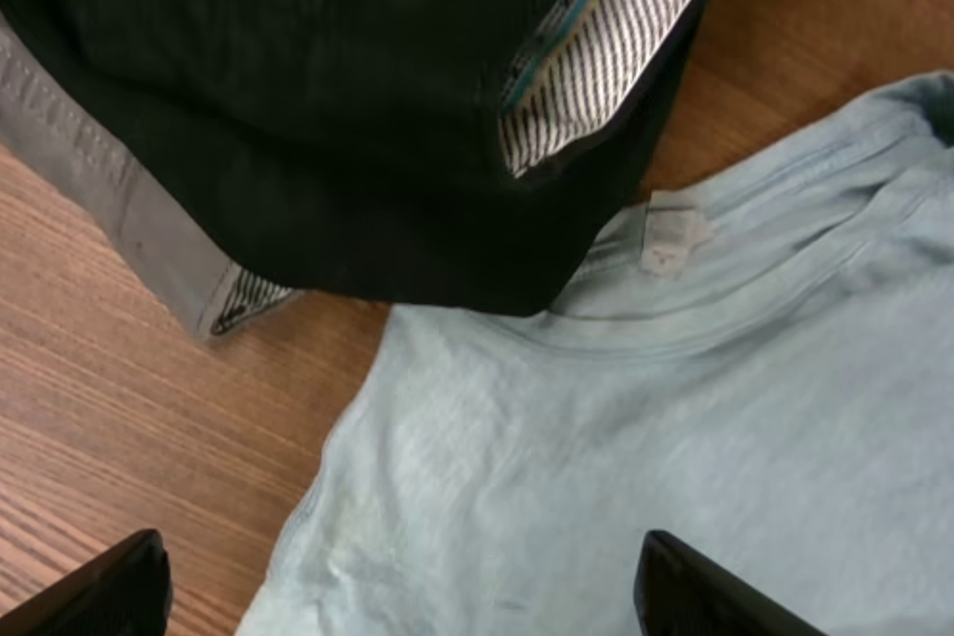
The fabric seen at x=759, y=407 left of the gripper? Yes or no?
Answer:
No
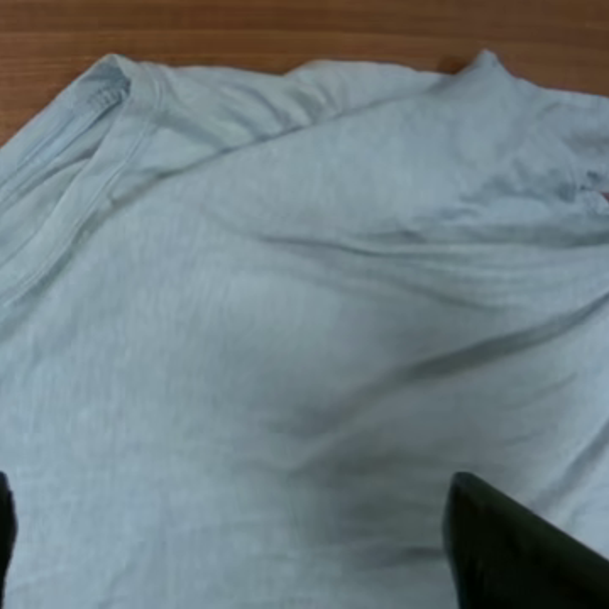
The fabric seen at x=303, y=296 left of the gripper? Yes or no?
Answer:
No
